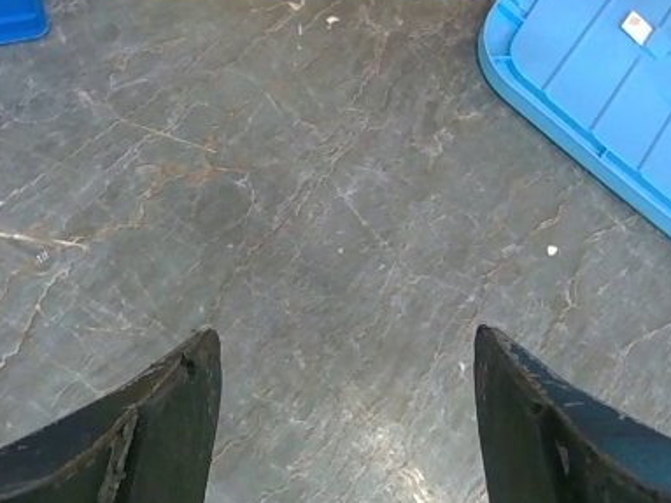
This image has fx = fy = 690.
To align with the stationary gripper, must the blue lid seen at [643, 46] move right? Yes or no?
no
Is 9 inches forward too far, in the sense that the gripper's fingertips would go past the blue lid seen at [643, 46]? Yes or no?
no
